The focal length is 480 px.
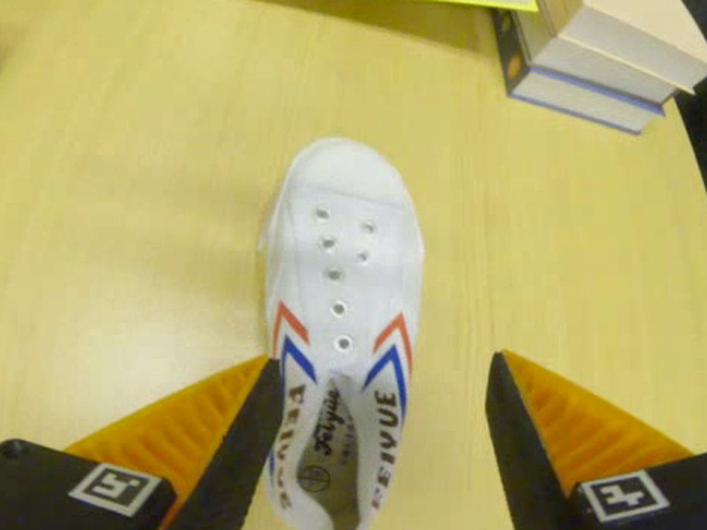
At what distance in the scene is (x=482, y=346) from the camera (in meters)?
0.298

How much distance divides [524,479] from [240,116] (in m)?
0.289

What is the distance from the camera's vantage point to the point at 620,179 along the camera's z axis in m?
0.385

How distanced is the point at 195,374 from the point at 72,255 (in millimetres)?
102

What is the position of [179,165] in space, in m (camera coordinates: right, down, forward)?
(-0.108, -0.066, 0.279)

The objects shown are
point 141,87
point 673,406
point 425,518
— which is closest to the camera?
point 425,518

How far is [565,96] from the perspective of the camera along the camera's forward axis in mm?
368

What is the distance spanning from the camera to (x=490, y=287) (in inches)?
12.31

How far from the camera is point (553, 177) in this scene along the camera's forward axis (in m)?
0.362

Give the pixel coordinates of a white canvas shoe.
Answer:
(344,317)

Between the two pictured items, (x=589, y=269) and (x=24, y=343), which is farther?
(x=589, y=269)

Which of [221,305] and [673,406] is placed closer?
[221,305]

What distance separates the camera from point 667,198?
39.9 cm

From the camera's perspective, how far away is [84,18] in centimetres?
27.9

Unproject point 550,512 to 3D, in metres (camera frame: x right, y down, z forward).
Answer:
(0.038, 0.062, 0.082)

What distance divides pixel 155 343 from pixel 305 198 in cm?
12.3

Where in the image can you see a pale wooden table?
(108, 182)

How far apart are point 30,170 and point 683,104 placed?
3.698ft

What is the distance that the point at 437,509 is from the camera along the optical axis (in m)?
0.255
